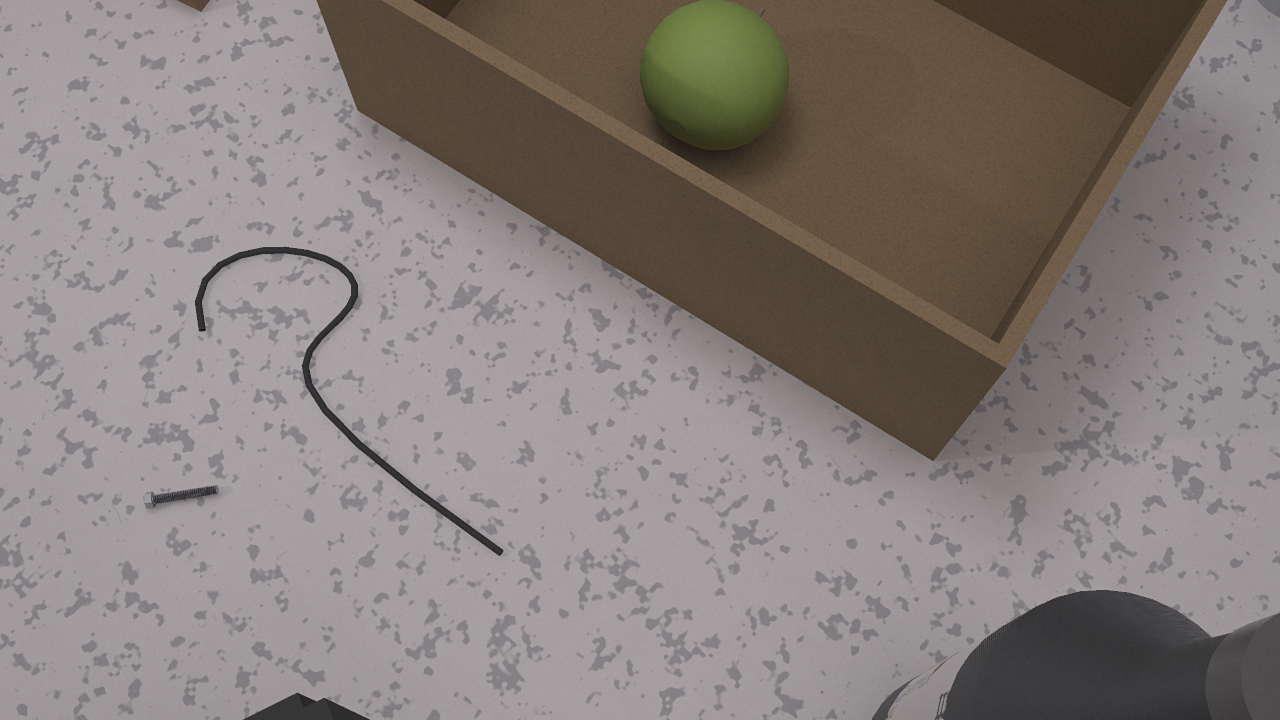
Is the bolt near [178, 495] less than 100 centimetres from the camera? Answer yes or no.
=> Yes
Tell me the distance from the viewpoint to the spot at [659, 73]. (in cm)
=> 58.0 centimetres
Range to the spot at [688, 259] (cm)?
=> 55.1 centimetres
